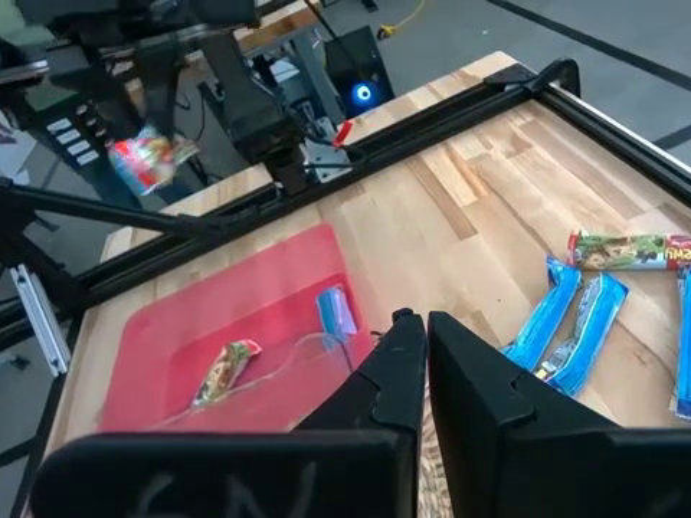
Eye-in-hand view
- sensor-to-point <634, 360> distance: 34.9 cm
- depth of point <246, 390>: 38.0 cm
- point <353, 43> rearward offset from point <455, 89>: 131.5 cm
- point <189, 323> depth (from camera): 56.0 cm
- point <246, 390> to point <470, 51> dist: 281.3 cm
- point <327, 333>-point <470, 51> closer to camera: point <327, 333>
